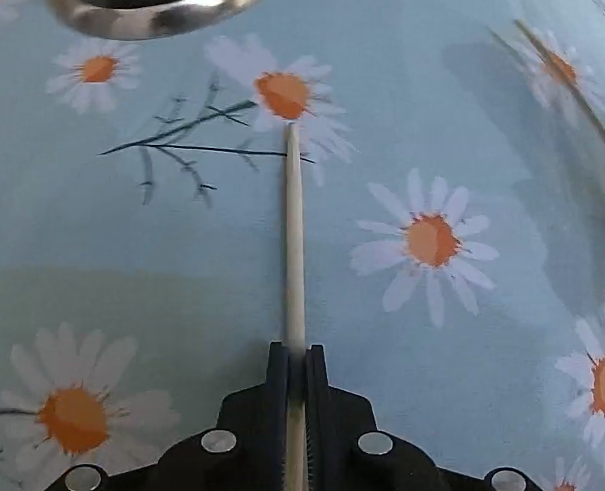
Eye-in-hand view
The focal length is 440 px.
Camera distance of pixel 167,409? [cm] Roughly is fine. Number only.
12
Camera distance of pixel 469,317? [cm] Roughly is fine. Number only.
14
Camera distance of pixel 341,249? [cm] Roughly is fine. Number only.
14
Camera distance of pixel 56,410? [cm] Roughly is fine. Number only.
11
Camera distance of pixel 260,320? [cm] Roughly is fine. Number only.
13
Camera distance of pixel 424,291? [cm] Roughly is fine. Number only.
14
